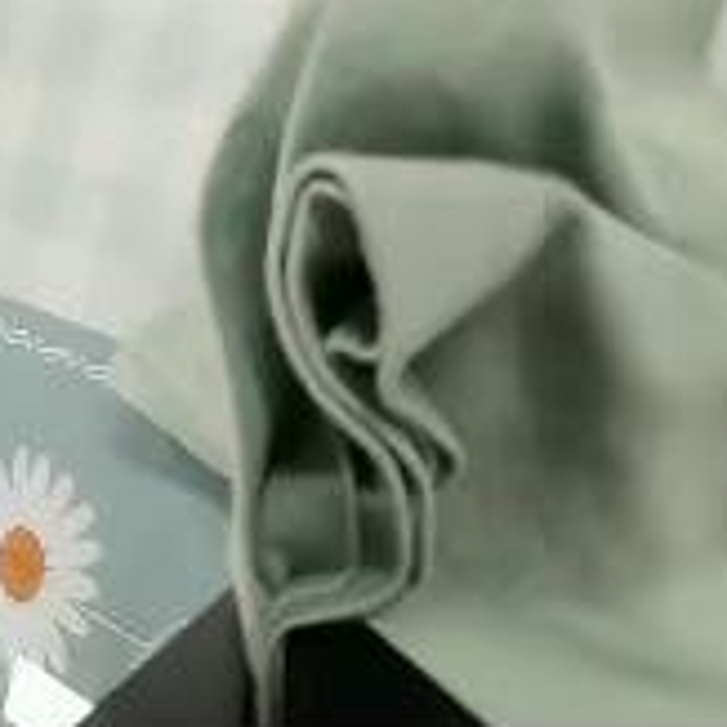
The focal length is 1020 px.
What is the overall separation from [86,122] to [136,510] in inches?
8.26

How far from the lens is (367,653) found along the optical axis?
155 mm

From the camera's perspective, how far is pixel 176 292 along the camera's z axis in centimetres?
48.3

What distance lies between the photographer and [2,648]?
0.53m

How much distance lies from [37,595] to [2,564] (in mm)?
34

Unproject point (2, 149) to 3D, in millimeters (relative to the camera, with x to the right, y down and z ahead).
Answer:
(-206, -123, 575)

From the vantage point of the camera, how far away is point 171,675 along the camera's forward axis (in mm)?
143

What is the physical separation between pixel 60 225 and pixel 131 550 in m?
0.18

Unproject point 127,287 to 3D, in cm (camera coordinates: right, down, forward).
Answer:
(-11.7, -3.8, 50.2)

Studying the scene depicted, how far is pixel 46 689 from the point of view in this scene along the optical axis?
50.6 centimetres

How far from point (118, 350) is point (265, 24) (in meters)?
0.17

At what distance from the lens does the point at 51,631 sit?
0.51 m

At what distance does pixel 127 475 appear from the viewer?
490mm

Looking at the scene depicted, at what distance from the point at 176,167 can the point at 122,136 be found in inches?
1.89

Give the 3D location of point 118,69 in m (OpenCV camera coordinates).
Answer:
(-0.128, -0.153, 0.531)

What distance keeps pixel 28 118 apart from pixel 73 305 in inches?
4.79

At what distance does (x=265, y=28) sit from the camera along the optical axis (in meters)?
0.47

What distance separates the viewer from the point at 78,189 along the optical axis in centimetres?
53.3
